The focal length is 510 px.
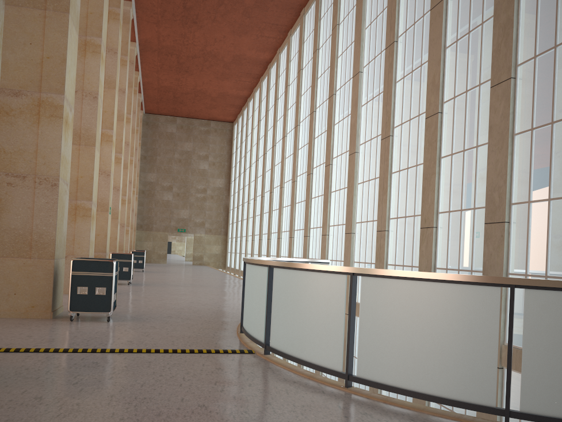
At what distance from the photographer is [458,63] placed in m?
15.2

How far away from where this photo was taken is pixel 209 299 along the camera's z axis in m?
19.4

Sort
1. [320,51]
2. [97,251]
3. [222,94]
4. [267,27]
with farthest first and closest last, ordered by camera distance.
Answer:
[222,94], [267,27], [320,51], [97,251]

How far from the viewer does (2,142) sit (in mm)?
12534

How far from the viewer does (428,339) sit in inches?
255

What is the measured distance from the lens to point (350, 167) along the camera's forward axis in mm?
22668

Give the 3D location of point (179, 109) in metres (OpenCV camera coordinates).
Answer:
(-11.32, -11.28, 57.28)

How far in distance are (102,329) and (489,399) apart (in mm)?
8381

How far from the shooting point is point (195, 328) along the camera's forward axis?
39.8 feet

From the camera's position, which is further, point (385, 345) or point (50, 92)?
point (50, 92)

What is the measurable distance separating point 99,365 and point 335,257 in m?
17.1

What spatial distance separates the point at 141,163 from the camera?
5935cm

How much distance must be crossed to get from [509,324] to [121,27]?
1037 inches

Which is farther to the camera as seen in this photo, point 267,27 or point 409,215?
point 267,27

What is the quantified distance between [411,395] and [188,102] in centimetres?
5139

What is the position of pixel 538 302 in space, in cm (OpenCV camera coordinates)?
(299, 106, 588)

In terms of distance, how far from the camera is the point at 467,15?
15.0 m

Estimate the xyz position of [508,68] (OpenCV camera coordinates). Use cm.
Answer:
(556, -346, 1275)

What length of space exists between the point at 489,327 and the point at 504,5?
1009cm

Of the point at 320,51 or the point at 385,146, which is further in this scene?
the point at 320,51

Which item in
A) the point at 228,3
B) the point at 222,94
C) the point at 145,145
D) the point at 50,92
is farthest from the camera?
the point at 145,145

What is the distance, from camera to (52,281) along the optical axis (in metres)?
12.5

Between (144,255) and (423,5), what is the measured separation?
2689cm
